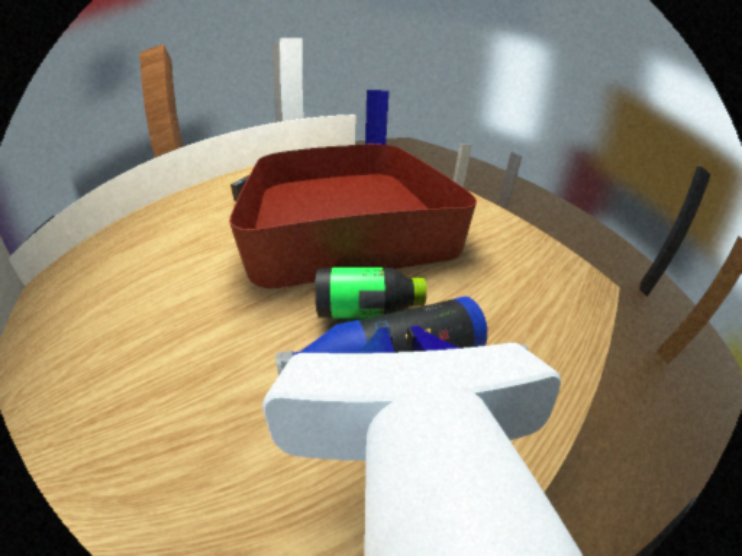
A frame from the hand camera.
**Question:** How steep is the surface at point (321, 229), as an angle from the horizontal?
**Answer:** 90°

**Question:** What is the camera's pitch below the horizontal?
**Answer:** 42°

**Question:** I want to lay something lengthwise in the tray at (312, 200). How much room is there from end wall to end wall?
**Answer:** 382 mm

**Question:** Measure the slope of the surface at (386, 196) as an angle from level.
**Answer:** 0°

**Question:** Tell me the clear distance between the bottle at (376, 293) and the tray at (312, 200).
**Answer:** 21 mm

